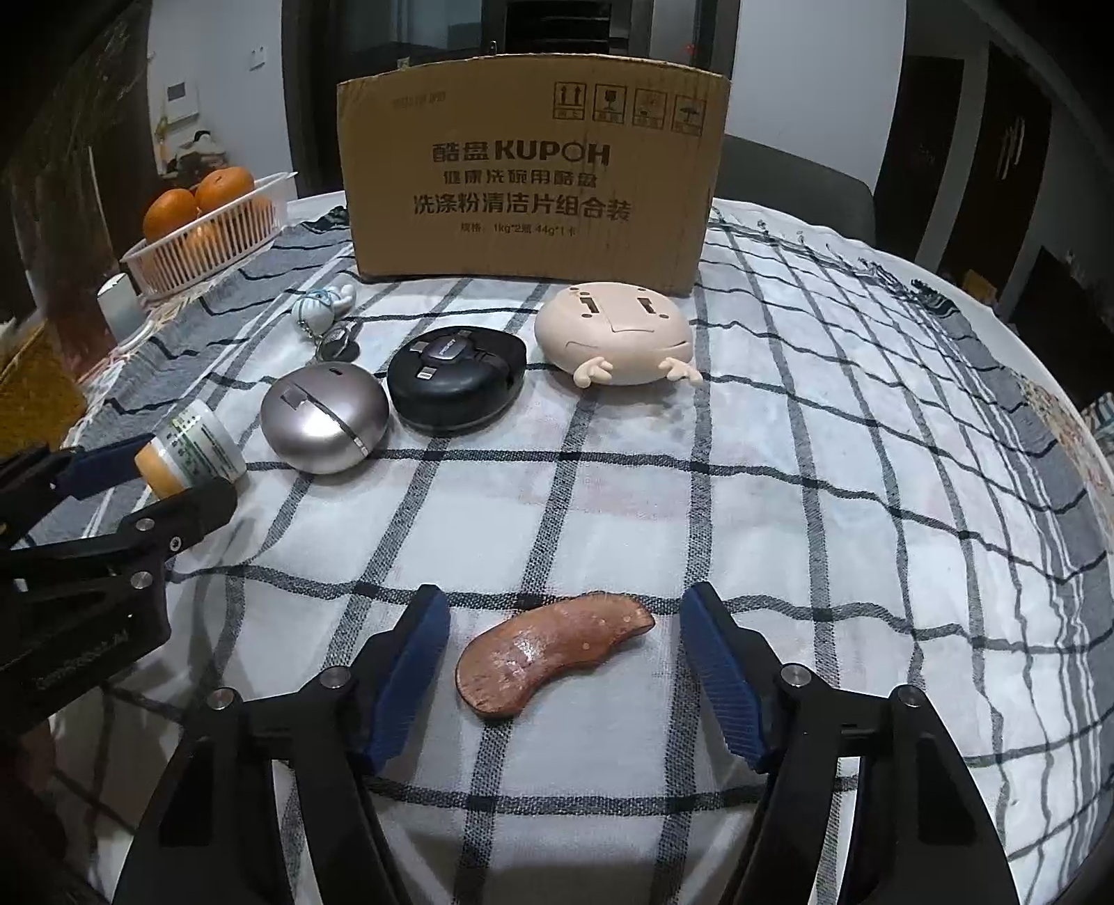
Q: How much jaw opening does the pale pink round toy require? Measure in inches. Round it. Digits only.
A: 3
Q: Please tell me the depth of the black round case as seen from the camera. Measure in inches. Round it. Digits only.
A: 6
Q: Distance from the pale pink round toy @ (620,334) to the cardboard box @ (570,168)? Measure in inches. Round it. Digits only.
A: 5
Q: What's the depth of the pale pink round toy in this frame? Measure in inches. Round it. Digits only.
A: 6
